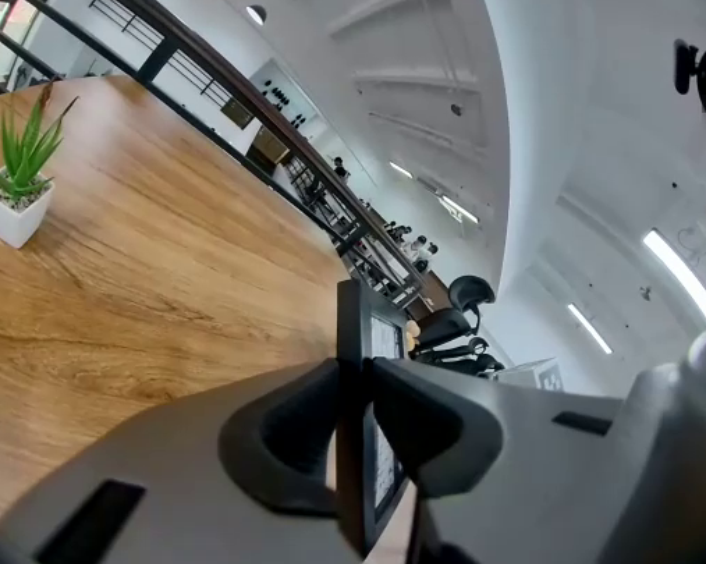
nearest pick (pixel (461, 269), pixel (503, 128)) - pixel (503, 128)
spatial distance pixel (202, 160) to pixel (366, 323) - 22 inches
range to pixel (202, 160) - 16 inches
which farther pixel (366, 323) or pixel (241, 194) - pixel (241, 194)
